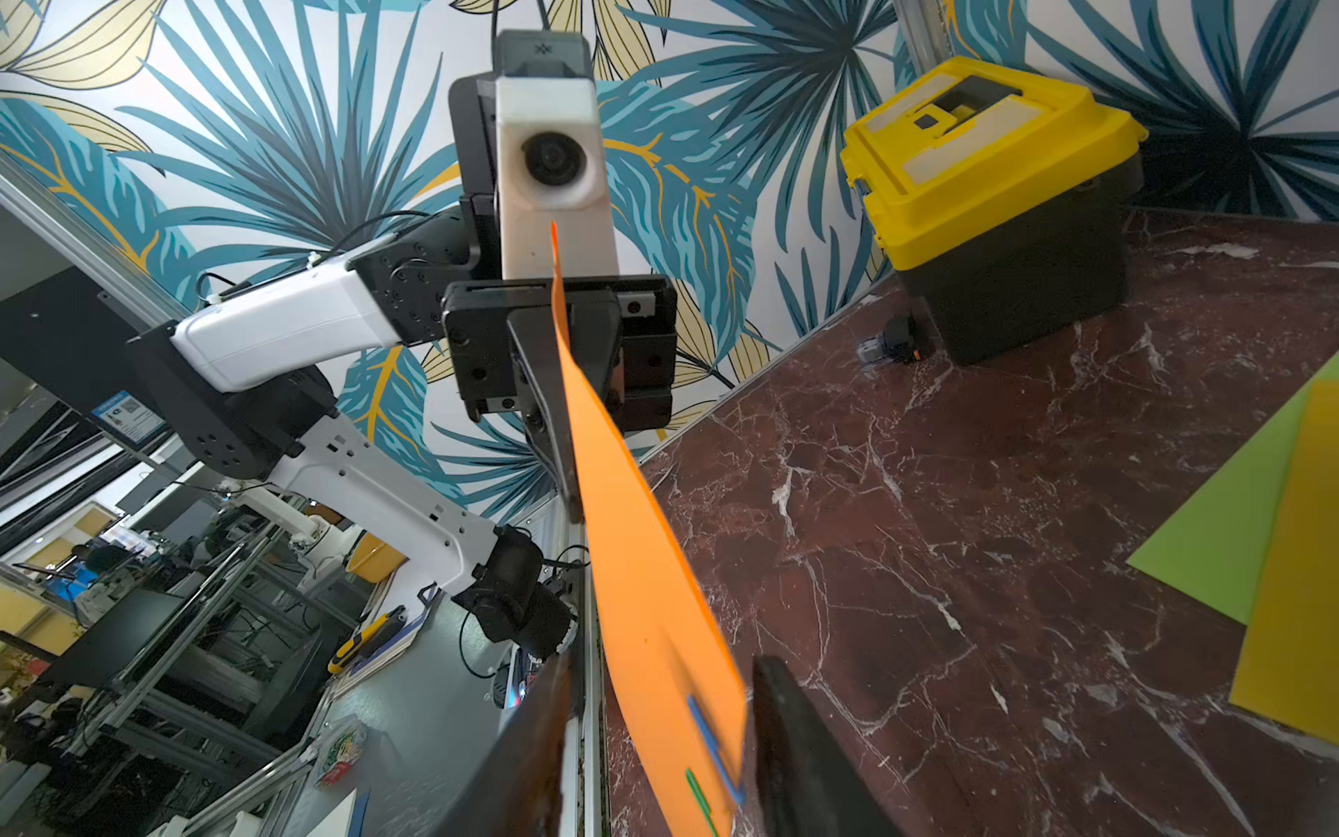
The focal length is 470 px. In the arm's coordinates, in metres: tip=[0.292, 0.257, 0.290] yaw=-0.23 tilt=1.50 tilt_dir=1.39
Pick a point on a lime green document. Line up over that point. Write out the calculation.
Lime green document: pixel (1206, 550)
Where the gripper would land: below the picture
Gap right in the picture: about 0.212 m
Gap up in the picture: about 0.145 m
Picture right, in the arm's axes = (cos(yaw), sin(yaw)) = (cos(-0.23), sin(-0.23)) = (0.974, -0.228)
Picture up, in the arm's axes = (-sin(yaw), cos(yaw)) = (0.228, 0.974)
Move = gap right * picture right + gap up * picture up = 0.212 * (0.974, -0.228) + 0.145 * (0.228, 0.974) = (0.240, 0.093) m
Goal = tip + move = (0.292, 0.257) + (0.240, 0.093) = (0.532, 0.350) m
Distance to move = sqrt(0.240^2 + 0.093^2) = 0.257 m
Lined up to begin with (within 0.02 m)? 0.257 >= 0.02, so no
